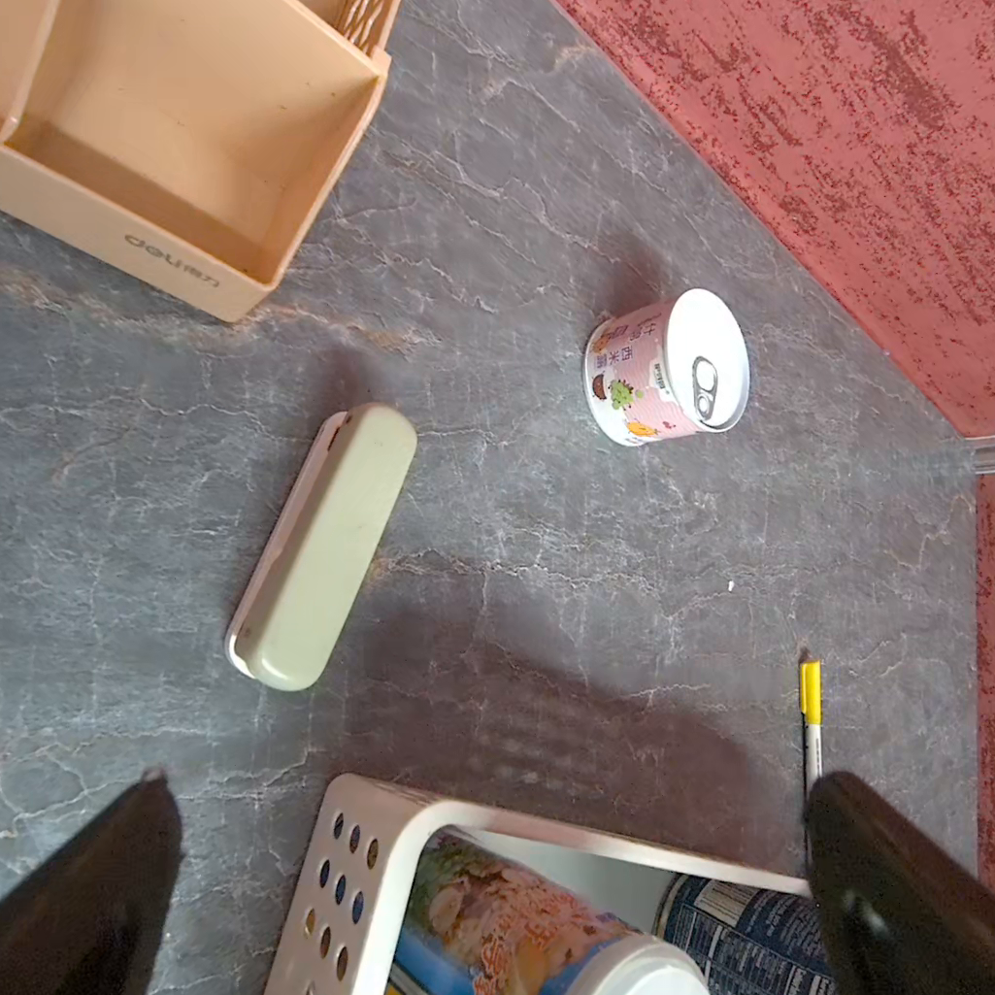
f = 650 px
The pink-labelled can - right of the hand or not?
Yes.
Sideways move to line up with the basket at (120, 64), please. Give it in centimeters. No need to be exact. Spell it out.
Thirteen centimetres left.
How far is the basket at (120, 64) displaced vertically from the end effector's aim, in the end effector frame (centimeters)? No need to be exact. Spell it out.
Nine centimetres up.
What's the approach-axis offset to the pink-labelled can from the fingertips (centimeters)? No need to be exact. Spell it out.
Twenty-six centimetres.
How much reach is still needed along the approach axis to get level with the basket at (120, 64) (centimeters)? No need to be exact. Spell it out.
Twenty centimetres.
